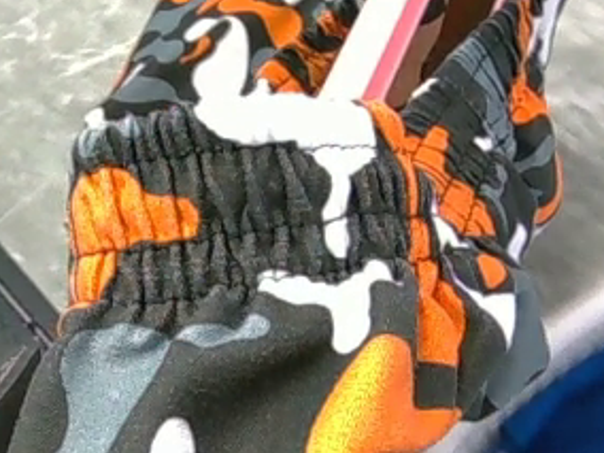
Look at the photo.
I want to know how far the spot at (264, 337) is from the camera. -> 3.8 inches.
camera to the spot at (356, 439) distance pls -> 3.8 inches.
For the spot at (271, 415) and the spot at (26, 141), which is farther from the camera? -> The spot at (26, 141).
